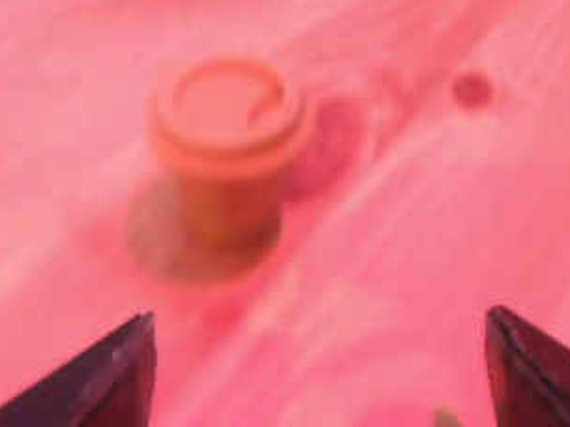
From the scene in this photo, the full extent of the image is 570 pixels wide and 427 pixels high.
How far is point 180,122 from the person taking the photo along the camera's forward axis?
5.74 inches

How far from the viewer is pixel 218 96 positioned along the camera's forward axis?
0.150 meters

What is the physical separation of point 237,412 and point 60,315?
0.123ft

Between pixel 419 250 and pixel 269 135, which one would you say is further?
pixel 419 250

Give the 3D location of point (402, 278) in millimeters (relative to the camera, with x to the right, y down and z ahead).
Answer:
(22, 12, 165)

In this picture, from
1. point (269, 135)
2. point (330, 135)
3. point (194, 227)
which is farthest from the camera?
point (330, 135)

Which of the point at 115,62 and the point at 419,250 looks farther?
the point at 115,62

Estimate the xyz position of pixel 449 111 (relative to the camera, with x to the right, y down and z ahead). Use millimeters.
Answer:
(38, -23, 194)

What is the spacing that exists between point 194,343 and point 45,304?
0.094 ft

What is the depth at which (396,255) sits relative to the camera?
0.551 feet

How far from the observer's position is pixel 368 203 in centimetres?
17.6

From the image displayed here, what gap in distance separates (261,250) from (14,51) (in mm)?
83

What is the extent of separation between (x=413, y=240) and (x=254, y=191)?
38 millimetres

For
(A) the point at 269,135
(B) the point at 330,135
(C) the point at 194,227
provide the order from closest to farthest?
(A) the point at 269,135
(C) the point at 194,227
(B) the point at 330,135

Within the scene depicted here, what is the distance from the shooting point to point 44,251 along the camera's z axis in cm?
16.6

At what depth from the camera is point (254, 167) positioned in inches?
5.67

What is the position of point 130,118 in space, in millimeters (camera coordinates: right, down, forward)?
(-35, -21, 189)

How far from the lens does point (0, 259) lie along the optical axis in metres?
0.164

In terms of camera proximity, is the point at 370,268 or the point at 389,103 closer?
the point at 370,268

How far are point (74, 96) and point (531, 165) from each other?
103 millimetres

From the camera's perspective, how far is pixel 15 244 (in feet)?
0.546

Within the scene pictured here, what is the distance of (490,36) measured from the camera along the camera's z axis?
0.212 m

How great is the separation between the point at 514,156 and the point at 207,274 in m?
0.073
